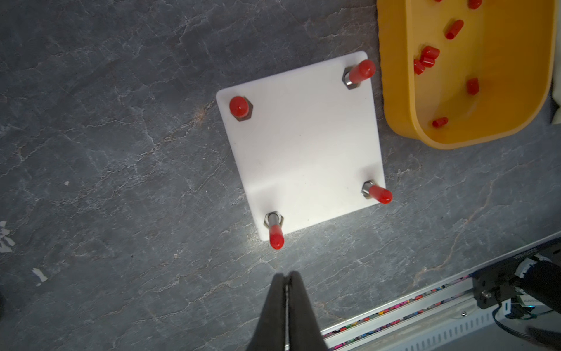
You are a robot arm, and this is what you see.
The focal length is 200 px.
To reach the white box at (304,145), how far do I go left or right, up or down, forward or back, in centimeters? A rough figure will do. Right: 2 centimetres / up: 4 centimetres / forward: 7 centimetres
